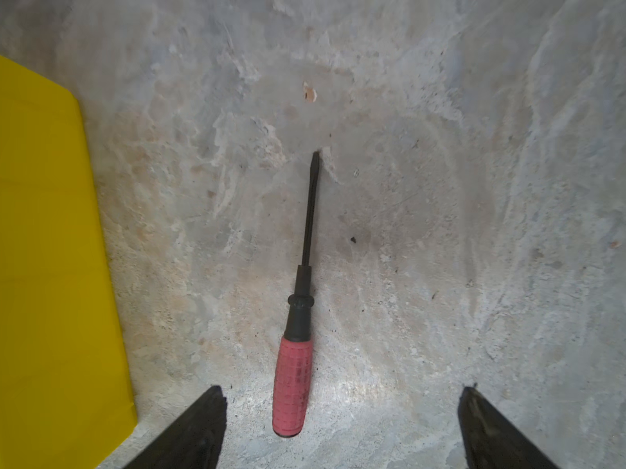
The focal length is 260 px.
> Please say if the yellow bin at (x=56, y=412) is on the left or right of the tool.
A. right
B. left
B.
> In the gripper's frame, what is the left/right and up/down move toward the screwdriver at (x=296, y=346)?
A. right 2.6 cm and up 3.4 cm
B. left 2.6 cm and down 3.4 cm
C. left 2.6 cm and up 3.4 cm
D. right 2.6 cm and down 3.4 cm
B.
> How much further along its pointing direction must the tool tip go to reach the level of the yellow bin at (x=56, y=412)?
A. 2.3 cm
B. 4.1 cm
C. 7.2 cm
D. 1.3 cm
A.
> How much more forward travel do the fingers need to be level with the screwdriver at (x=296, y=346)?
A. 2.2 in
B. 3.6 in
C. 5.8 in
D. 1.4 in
A.
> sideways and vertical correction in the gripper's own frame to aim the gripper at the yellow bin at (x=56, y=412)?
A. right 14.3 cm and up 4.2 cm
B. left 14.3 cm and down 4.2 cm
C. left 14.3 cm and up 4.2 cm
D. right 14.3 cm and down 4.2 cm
B.
